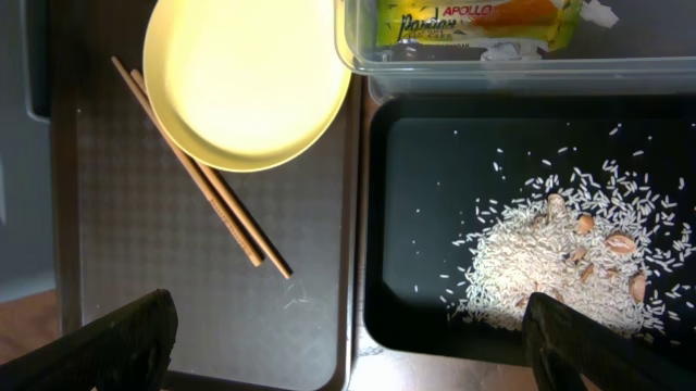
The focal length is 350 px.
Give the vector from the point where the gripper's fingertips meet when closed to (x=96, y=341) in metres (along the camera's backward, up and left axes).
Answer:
(0.028, 0.007, 0.047)

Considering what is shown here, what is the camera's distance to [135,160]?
337 mm

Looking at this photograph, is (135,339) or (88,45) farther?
(88,45)

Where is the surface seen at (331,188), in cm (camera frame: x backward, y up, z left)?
(-30.2, 0.5, 1.2)

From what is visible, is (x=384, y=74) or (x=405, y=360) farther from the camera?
(x=405, y=360)

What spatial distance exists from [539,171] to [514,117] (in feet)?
0.148

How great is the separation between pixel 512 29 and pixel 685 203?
176mm

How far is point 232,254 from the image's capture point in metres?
0.325

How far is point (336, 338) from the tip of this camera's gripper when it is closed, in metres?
0.234

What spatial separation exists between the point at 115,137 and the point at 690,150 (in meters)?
0.476

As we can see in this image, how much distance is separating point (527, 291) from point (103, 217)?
1.292 feet

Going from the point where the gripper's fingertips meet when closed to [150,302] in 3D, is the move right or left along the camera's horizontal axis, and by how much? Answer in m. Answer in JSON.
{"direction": "left", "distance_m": 0.047}

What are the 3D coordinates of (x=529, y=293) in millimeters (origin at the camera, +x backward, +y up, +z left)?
(-275, -78, -145)

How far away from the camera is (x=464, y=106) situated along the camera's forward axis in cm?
27.3

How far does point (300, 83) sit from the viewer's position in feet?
0.986

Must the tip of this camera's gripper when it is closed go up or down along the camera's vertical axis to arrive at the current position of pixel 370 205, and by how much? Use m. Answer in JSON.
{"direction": "up", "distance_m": 0.025}

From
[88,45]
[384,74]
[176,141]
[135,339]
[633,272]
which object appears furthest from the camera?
[88,45]

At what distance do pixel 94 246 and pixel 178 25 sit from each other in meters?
0.232

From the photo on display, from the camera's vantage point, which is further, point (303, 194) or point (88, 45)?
point (88, 45)

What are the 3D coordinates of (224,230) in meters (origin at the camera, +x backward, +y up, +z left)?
(-0.325, -0.034, 0.111)

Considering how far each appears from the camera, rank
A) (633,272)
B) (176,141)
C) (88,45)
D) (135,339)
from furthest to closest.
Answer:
1. (88,45)
2. (176,141)
3. (633,272)
4. (135,339)

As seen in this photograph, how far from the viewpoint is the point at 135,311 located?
0.258 feet

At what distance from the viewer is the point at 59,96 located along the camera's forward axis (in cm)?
34.1

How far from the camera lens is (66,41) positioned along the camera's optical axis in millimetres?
339

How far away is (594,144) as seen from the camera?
260 mm

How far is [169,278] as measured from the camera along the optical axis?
339mm

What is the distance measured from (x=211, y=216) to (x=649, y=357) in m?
0.319
